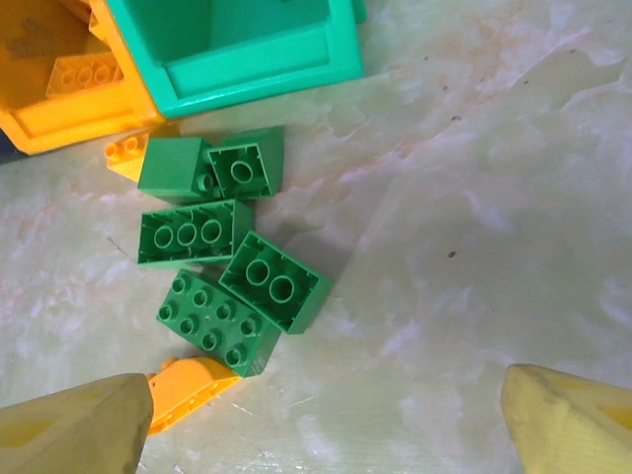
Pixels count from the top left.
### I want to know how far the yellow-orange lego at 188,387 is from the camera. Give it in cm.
The estimated depth of the yellow-orange lego at 188,387 from the camera is 18.1 cm.

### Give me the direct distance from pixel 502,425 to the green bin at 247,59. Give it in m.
Between pixel 502,425 and the green bin at 247,59, the distance is 0.213 m.

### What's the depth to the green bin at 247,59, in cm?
The green bin at 247,59 sits 20.1 cm from the camera.

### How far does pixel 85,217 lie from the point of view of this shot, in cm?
Pixel 85,217 appears at a camera distance of 27.4 cm.

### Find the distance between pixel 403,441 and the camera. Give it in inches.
Pixel 403,441 sits 6.9 in from the camera.

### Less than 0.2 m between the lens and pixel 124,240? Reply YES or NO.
NO

